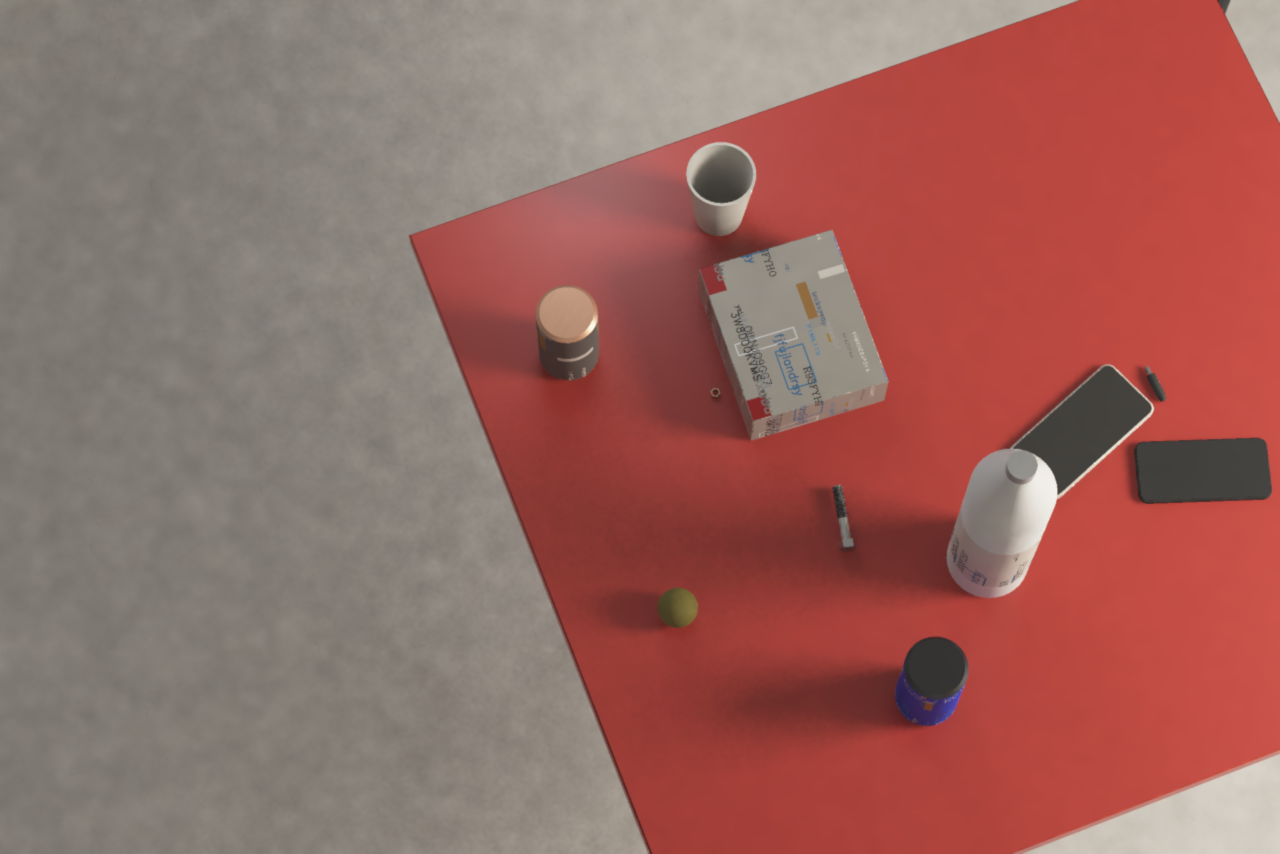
**Question:** Please report the distance between the lens and the ball at pixel (677,607). [cm]
**Answer:** roughly 316 cm

**Question:** Can you measure the bottle at pixel (1001,522) to the plug at pixel (1155,384), in cm?
**Answer:** roughly 39 cm

**Question:** Pixel (483,227) to pixel (1133,823), how far, in cm?
**Answer:** roughly 132 cm

**Question:** Need depth of pixel (521,186) from the camera. [cm]
**Answer:** roughly 435 cm

